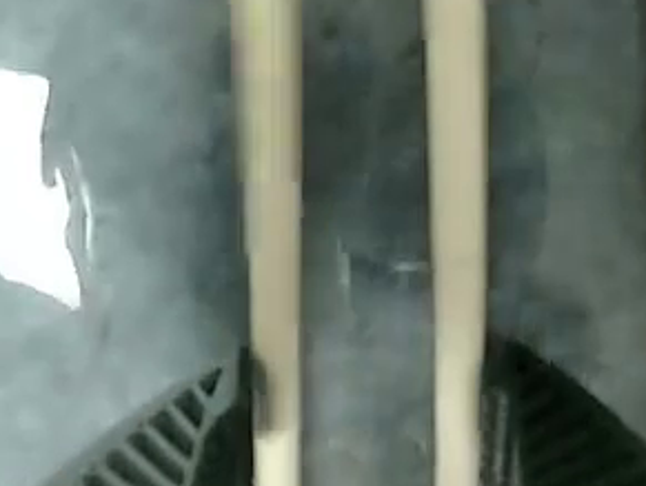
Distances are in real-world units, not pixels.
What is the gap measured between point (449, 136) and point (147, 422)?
44 mm

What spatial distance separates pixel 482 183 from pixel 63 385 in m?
0.06

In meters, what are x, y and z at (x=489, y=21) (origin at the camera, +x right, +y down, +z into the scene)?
(0.017, -0.023, 0.103)

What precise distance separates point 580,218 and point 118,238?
0.05 m

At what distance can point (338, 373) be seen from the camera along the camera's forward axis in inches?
4.86

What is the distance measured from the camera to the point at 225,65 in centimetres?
10.5

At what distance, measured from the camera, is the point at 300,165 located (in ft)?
0.36

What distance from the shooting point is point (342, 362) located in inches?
4.83

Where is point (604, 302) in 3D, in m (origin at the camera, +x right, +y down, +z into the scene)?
(0.034, 0.007, 0.119)

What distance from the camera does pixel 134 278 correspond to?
117 mm

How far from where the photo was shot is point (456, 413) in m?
0.12

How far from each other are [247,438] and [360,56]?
47 mm

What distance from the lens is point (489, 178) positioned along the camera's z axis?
0.365 ft

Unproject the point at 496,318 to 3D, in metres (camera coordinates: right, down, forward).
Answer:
(0.021, 0.009, 0.120)

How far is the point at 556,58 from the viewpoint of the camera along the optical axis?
0.10 metres

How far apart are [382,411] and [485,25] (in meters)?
0.05

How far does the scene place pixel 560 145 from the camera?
109 mm

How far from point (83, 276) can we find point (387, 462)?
46 millimetres

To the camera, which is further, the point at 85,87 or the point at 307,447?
the point at 307,447
